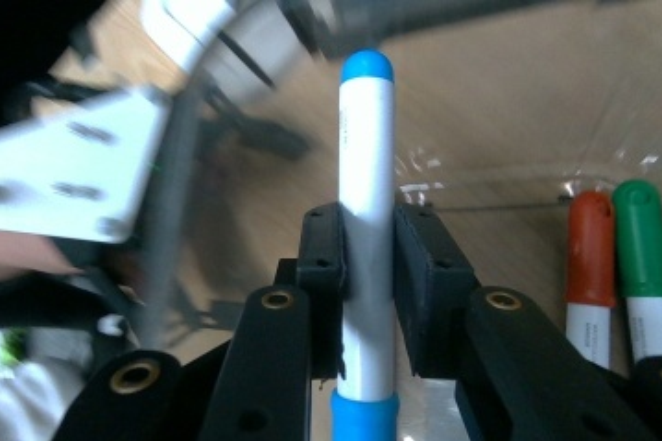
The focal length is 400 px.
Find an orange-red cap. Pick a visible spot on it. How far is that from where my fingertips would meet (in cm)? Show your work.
Where the fingertips would meet: at (359, 244), depth ≈ 11.2 cm
Orange-red cap: at (591, 240), depth ≈ 16.0 cm
Ahead = object depth − fingertip depth = 16.0 − 11.2 = 4.8 cm
Right of the fingertips ≈ 9.7 cm
Down from the fingertips ≈ 0.1 cm
Straight-line distance = √(ahead² + right² + down²) = √(4.8² + 9.7² + 0.1²) = 10.8 cm
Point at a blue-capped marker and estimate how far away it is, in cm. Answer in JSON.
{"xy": [364, 401], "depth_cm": 9.5}
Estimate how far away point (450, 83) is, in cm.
21.8
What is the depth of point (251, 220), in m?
0.257
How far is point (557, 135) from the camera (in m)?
0.191
